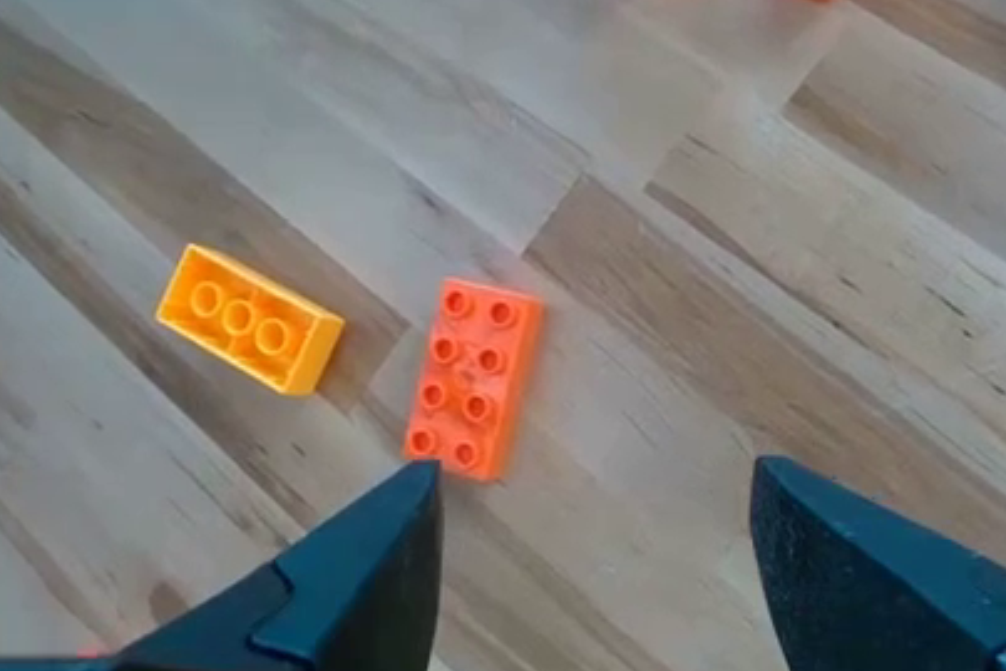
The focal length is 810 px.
I want to know how far the orange block located at (x=229, y=309) is from the camera. No need to be exact. Tell me briefly. Around 12 inches.
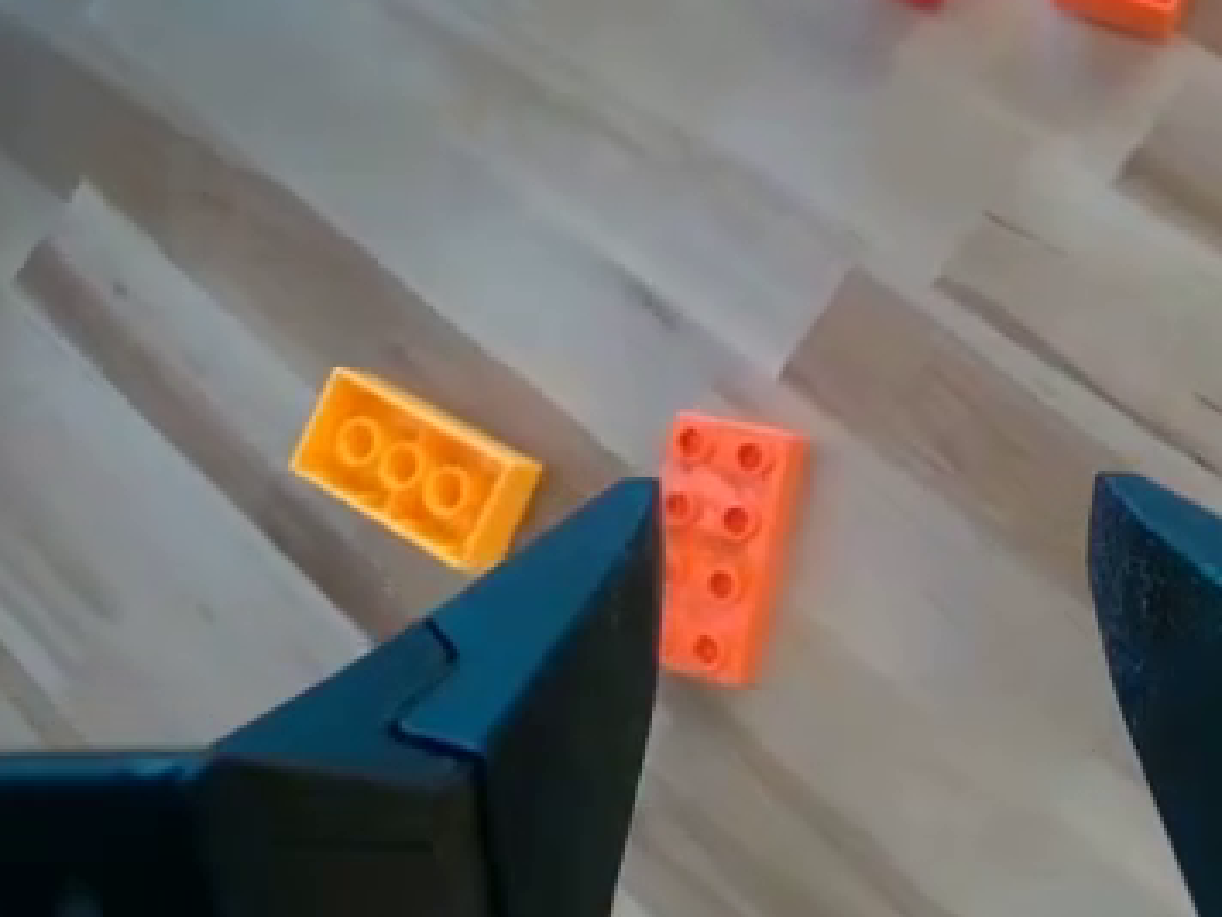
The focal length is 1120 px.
I want to know how far the orange block located at (x=393, y=451) is from the camera. No need to be exact. Tell me briefly. Around 12 inches.
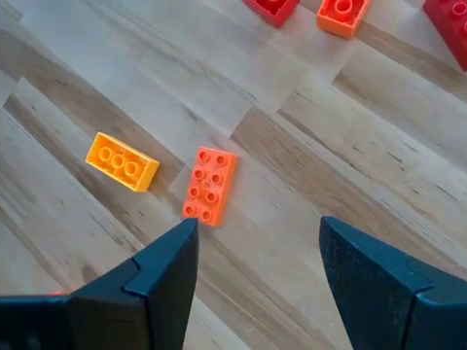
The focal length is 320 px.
I want to know how far the orange block located at (x=214, y=165) is from the camera. No need to be exact. Tell me briefly. Around 11 inches.
